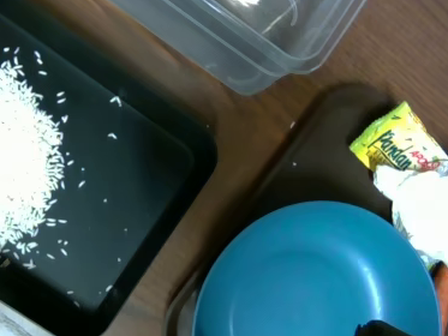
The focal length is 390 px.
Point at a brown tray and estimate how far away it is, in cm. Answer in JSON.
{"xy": [316, 173], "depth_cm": 34.6}
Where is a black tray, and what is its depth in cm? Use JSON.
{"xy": [143, 171], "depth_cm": 32.5}
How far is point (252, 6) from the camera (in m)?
0.346
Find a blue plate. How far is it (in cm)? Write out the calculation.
Pixel: (318, 271)
Edge pixels: (195, 312), (437, 309)
Apparent size = √((437 - 195)² + (312 - 309)²) = 242 px
True size ≈ 19.3 cm
Depth = focal length · true size / apparent size = 390 · 19.3 / 242 = 31.1 cm
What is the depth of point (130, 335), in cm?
32.2
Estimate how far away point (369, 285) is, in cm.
33.9
